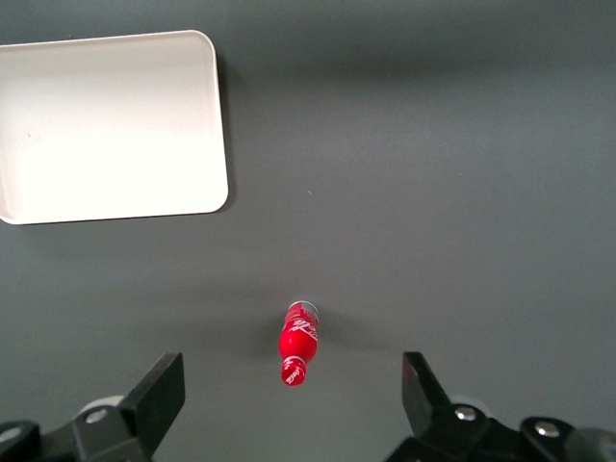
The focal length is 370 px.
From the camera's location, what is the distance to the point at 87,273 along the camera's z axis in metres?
0.596

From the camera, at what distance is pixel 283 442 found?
631mm

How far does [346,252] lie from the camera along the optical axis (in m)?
0.587

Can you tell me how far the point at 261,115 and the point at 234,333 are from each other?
0.350m

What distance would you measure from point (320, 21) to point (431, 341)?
0.525m

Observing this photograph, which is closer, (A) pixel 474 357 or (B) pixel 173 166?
(B) pixel 173 166

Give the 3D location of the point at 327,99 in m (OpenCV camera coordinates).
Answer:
(0.023, -0.198, 0.556)

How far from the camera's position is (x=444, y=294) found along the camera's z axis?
59.4 centimetres

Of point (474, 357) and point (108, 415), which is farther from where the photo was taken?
point (474, 357)

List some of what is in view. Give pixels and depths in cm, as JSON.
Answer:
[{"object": "tray", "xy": [107, 125], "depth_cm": 56.3}, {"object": "bottle", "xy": [297, 336], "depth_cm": 48.1}]

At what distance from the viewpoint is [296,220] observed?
581 millimetres

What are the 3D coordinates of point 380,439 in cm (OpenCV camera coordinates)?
(11.7, 35.5, 62.9)

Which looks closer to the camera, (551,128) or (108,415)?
(108,415)

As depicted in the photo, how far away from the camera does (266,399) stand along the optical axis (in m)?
0.622

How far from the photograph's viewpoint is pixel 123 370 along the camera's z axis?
2.027ft

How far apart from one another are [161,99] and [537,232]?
0.616 m

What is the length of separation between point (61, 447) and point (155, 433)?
3.3 cm

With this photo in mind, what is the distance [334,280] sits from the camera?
23.35 inches
